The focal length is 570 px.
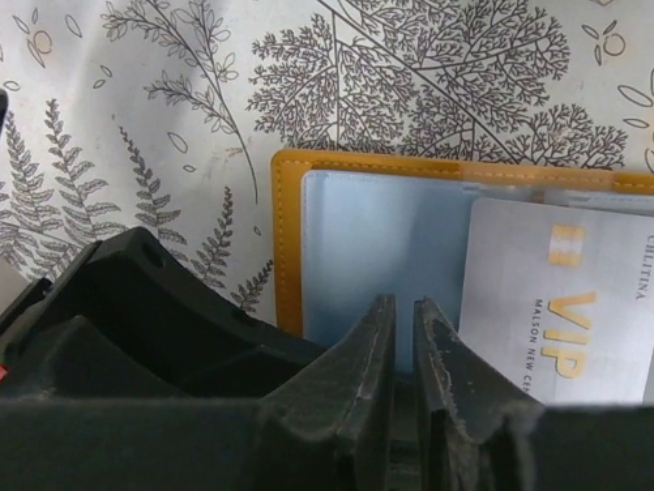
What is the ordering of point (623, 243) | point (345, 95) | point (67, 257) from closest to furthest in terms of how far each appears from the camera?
point (623, 243)
point (345, 95)
point (67, 257)

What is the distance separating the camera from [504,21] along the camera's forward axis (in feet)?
0.487

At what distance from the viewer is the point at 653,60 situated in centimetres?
13.7

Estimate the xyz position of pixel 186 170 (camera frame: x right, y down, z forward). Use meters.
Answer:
(-0.046, -0.025, 0.198)

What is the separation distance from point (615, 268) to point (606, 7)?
0.230 ft

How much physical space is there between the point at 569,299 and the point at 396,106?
0.247 ft

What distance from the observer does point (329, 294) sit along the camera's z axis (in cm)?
17.9

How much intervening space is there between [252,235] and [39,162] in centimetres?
8.6

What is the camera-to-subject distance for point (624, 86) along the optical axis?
141 millimetres

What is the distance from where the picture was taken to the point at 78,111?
207mm

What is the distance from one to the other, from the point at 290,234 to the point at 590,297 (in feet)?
0.304

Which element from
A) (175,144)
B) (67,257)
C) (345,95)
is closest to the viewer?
(345,95)

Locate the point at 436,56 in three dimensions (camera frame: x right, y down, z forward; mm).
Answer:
(31, -54, 157)

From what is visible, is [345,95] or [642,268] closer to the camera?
[642,268]

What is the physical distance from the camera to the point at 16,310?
0.139 m

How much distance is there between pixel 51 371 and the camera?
11.0 centimetres

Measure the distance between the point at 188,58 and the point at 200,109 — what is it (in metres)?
0.016

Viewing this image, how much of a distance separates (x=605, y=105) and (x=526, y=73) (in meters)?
0.023

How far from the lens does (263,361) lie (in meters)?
0.161

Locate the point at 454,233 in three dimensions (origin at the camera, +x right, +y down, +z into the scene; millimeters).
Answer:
(37, -4, 160)

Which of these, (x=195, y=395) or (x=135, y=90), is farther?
(x=135, y=90)

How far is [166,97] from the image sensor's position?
193 mm
